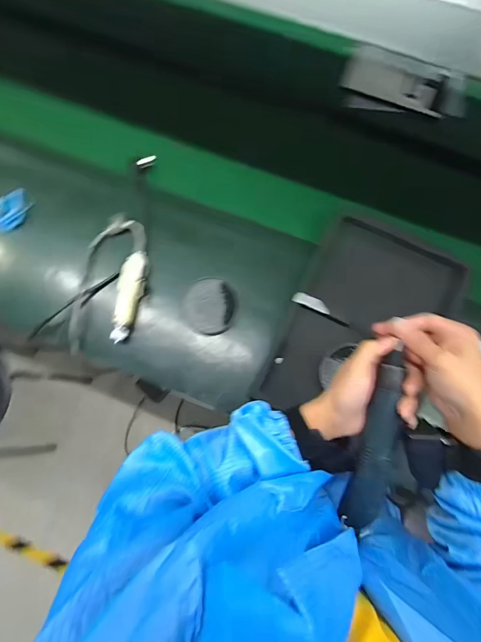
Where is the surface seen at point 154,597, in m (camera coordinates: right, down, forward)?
(-0.047, 0.152, 0.191)

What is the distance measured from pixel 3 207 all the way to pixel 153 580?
0.813m

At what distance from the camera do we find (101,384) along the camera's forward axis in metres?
1.346

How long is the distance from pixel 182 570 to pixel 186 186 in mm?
712

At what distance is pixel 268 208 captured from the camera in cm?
74.8

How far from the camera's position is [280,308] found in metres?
0.752

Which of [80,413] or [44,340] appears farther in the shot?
[80,413]

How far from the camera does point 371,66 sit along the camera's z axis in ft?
2.899

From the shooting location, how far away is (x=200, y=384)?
0.670 meters

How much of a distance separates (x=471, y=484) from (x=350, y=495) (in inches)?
4.54

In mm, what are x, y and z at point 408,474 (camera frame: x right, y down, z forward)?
(181, 166, 375)

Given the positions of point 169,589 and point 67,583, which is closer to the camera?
point 169,589

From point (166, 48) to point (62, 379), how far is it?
114.4 centimetres

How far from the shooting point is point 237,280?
2.576ft

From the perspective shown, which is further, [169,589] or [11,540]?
[11,540]

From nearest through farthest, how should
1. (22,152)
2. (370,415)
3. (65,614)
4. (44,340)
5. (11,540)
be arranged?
(65,614) → (370,415) → (44,340) → (22,152) → (11,540)

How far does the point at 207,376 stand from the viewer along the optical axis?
0.673 m

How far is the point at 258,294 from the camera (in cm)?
77.5

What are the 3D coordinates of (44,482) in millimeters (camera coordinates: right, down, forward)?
(-758, 623, 1345)

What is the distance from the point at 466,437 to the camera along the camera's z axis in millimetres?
330

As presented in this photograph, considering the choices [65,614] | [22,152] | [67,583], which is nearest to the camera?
[65,614]

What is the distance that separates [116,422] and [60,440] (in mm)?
285

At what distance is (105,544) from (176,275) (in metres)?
0.598
